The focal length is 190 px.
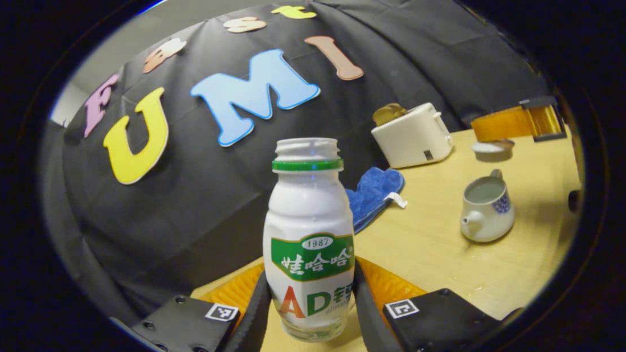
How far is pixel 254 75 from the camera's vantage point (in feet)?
1.73

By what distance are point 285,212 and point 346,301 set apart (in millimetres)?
86

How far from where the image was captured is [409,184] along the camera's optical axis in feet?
1.42

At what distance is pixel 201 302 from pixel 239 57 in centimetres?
79.2

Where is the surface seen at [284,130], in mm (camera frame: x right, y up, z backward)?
(-87, 160, -538)

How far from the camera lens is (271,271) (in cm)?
9.3

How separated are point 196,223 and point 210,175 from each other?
17.6 centimetres

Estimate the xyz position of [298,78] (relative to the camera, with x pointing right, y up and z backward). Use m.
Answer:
(-0.048, 0.392, -0.562)

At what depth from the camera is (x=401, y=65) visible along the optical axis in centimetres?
60.7

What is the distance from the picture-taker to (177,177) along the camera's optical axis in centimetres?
45.3

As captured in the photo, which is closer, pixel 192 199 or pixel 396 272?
pixel 396 272

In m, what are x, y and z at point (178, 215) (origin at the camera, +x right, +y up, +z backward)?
(-0.419, -0.137, -0.444)

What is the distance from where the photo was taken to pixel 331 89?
1.930ft

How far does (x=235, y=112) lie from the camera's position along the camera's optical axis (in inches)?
19.99

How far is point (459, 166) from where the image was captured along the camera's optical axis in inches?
13.52

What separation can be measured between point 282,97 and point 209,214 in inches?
18.82

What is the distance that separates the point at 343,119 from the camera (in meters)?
0.59

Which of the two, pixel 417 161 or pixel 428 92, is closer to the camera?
pixel 417 161

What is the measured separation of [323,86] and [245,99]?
27.6 cm

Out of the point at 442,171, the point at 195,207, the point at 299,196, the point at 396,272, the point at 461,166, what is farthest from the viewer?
the point at 195,207

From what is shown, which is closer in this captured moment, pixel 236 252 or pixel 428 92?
pixel 236 252

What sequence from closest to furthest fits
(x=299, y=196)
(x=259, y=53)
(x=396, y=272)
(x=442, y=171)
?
1. (x=299, y=196)
2. (x=396, y=272)
3. (x=442, y=171)
4. (x=259, y=53)

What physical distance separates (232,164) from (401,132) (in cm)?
49.9
